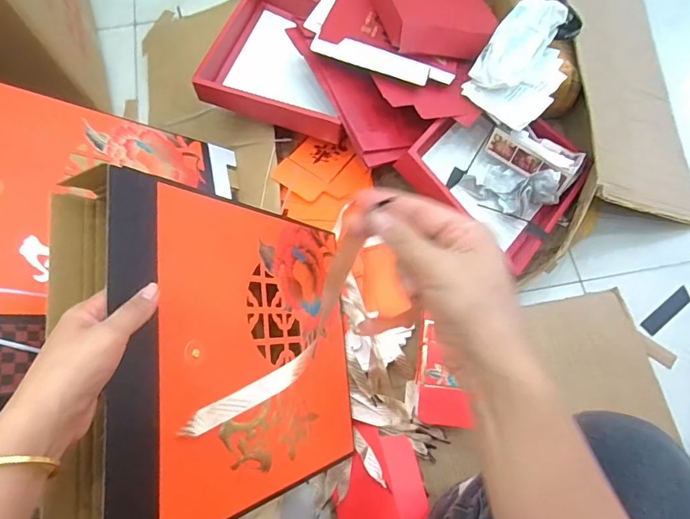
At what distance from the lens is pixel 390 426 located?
28.34 inches

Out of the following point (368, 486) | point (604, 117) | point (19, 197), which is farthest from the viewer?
point (604, 117)

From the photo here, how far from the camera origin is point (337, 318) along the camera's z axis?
0.72 metres

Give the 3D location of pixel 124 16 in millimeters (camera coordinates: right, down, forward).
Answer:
(-528, -581, 1081)

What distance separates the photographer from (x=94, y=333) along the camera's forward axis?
1.114ft

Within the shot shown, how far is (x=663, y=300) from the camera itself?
2.702 feet

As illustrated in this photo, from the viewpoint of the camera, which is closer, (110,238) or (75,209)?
(110,238)

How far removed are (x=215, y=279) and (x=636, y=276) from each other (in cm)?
77.3

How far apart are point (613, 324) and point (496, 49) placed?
51.3cm

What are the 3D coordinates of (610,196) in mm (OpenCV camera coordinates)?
(445, -106, 772)

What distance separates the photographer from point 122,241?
40.5 centimetres

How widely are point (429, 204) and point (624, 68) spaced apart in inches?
32.52

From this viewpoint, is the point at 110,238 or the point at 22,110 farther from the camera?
the point at 22,110

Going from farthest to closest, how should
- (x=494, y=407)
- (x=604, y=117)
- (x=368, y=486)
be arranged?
1. (x=604, y=117)
2. (x=368, y=486)
3. (x=494, y=407)

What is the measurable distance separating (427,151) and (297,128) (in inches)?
10.09

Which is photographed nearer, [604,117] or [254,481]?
[254,481]

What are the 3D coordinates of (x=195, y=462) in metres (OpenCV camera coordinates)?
(-0.146, 0.198, 0.439)

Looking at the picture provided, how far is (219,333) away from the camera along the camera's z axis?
0.49 m

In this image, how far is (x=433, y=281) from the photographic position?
292mm

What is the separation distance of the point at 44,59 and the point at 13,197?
0.34m

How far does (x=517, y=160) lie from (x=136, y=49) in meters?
0.88

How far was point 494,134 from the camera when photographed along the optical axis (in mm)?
837

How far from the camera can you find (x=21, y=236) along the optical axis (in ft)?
1.89
